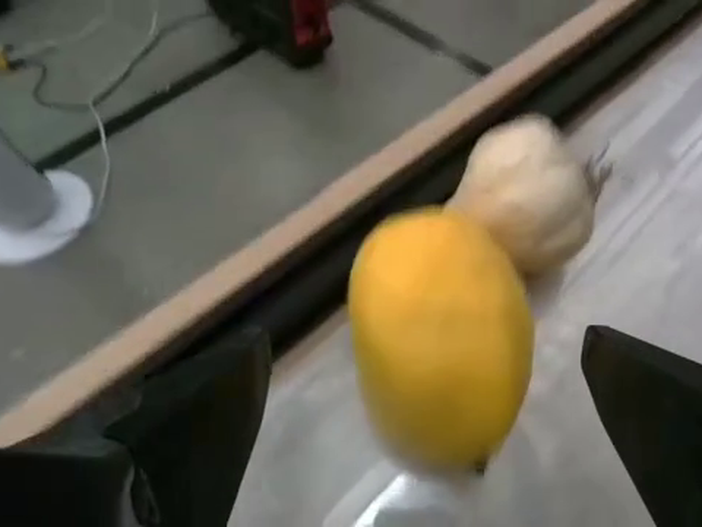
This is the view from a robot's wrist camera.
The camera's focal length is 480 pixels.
To point the jaws dead-on at the whitish bulb located at [530, 189], how much should they move horizontally and vertically in the gripper's own frame (centimeters)? -> 3 right / 3 up
Tell me how much farther the gripper must advance to line up with the whitish bulb located at [530, 189]. In centimeters, please. Leave out the unit. -> 3
